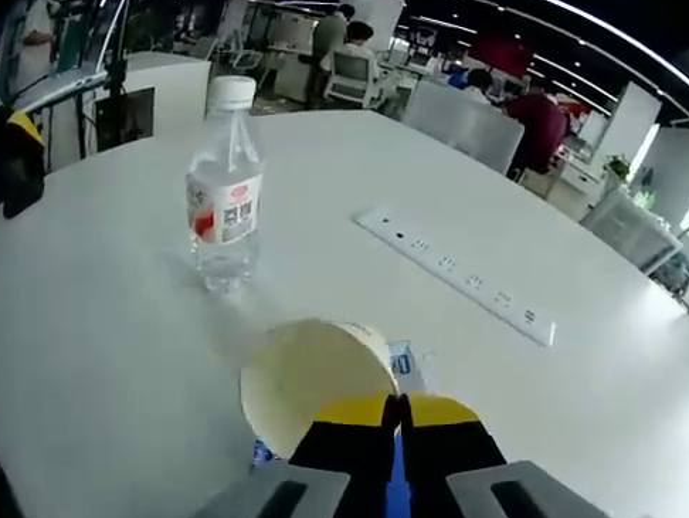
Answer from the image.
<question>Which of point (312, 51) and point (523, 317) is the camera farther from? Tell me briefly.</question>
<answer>Farther: point (312, 51)</answer>
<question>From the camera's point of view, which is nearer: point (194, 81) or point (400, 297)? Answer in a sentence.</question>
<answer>Point (400, 297) is nearer.</answer>
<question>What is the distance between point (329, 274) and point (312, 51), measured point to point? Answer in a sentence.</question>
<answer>My estimate is 3149 millimetres.</answer>
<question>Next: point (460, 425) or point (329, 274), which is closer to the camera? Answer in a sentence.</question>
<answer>The closer one is point (460, 425).</answer>
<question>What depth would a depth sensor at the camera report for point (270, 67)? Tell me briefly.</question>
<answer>Around 3689 millimetres.</answer>
